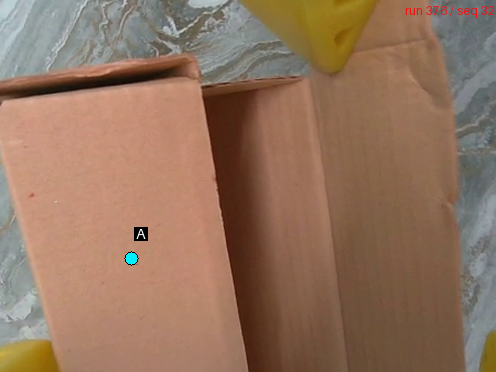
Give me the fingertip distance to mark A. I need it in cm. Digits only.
3.6
